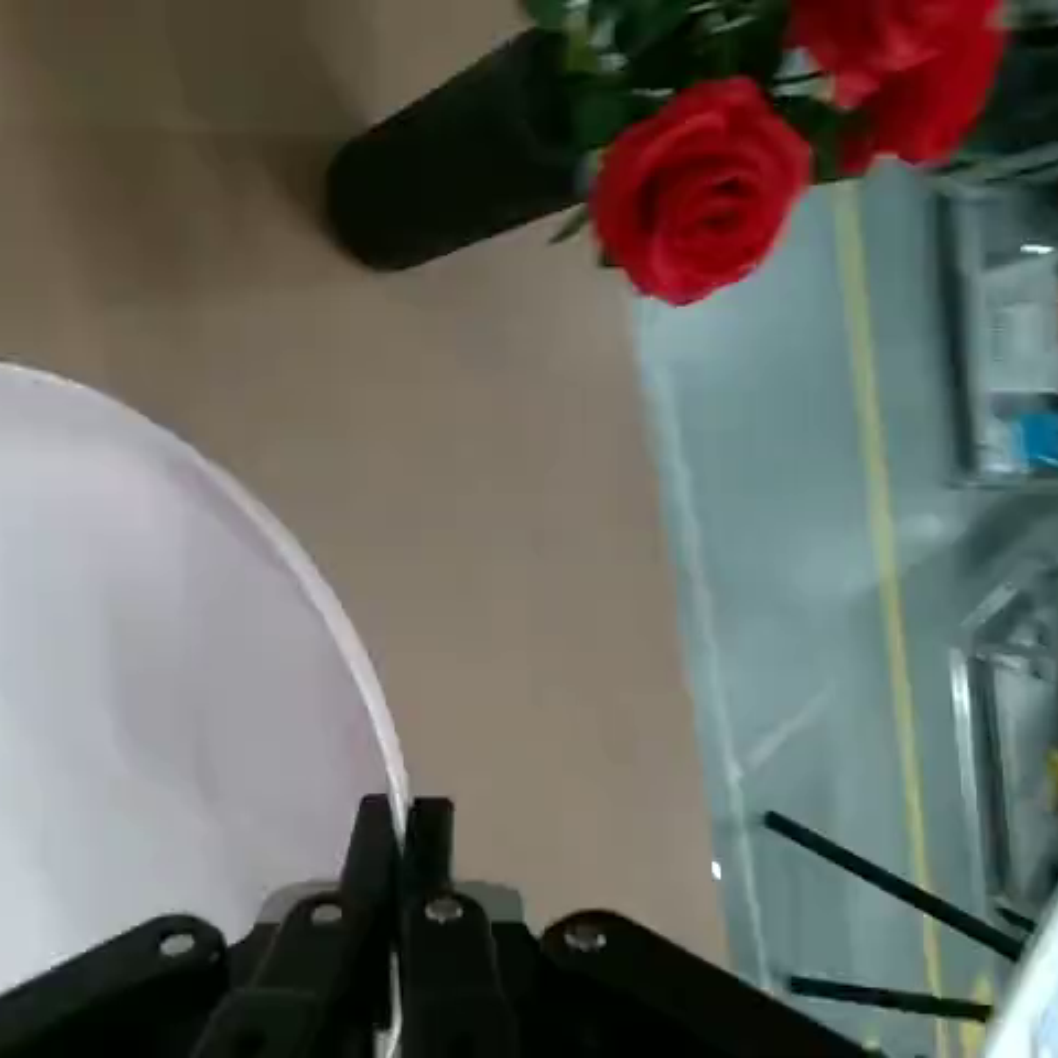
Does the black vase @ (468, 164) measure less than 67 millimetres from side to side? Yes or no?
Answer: no
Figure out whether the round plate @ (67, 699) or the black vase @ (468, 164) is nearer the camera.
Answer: the round plate
